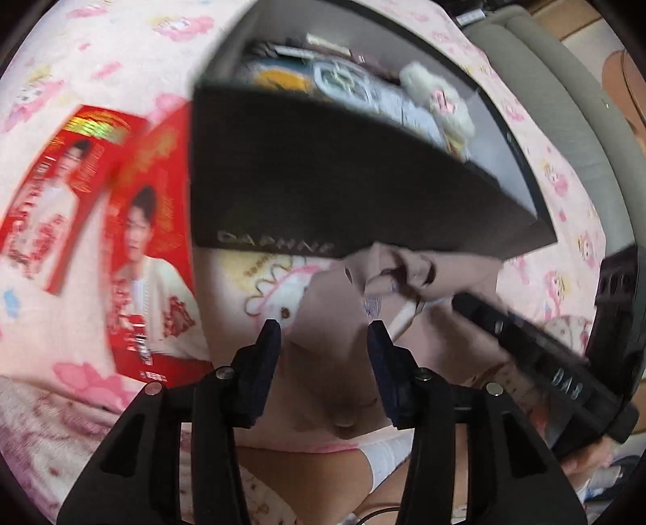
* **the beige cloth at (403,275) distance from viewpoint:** 16.2 cm
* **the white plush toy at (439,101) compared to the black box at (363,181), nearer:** the black box
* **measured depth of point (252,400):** 7.0 cm
